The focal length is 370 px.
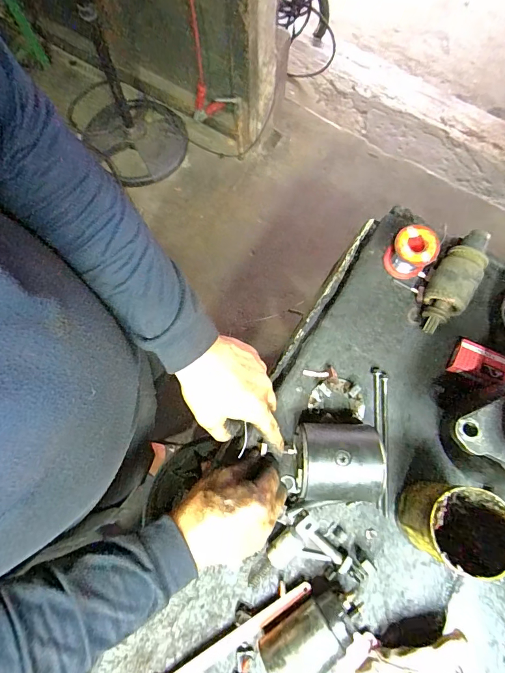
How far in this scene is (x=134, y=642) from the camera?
0.400m

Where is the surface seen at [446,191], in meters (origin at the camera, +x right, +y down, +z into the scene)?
(0.681, -0.510, 1.296)

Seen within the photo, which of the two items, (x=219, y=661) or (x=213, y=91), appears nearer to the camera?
(x=219, y=661)

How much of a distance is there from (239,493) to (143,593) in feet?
0.368

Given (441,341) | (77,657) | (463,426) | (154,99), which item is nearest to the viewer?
(77,657)

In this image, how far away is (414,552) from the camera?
0.414m

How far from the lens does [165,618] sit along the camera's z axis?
1.336 ft

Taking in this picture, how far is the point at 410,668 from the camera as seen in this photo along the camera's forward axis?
13.81 inches

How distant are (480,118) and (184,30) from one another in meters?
1.956

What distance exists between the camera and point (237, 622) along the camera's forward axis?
396 millimetres

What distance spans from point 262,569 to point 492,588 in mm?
245

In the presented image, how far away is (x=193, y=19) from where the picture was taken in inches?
38.97

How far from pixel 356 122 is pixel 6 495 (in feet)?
6.168

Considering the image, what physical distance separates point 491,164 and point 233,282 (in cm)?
127.5

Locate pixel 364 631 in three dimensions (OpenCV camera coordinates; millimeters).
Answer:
(116, 307, 389)

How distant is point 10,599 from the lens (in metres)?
0.284

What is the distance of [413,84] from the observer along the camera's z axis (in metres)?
2.081

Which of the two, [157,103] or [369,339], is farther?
[157,103]

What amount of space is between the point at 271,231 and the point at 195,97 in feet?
1.661

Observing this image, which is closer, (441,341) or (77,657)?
(77,657)

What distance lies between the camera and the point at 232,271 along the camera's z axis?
1.307m

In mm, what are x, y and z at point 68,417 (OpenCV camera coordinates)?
(-120, 52, 242)

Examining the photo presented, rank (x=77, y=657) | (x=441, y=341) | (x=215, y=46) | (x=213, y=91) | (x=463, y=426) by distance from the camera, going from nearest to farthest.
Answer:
(x=77, y=657) → (x=463, y=426) → (x=441, y=341) → (x=215, y=46) → (x=213, y=91)
